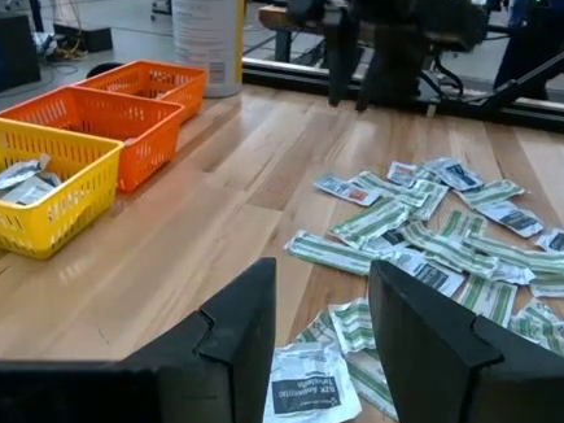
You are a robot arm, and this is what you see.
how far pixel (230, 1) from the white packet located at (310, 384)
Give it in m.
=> 0.543
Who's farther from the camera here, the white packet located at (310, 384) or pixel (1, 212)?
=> pixel (1, 212)
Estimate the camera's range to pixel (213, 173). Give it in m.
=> 0.457
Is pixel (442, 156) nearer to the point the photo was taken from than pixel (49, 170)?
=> no
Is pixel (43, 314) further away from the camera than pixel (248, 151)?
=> no
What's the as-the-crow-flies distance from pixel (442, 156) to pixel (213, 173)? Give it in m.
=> 0.293
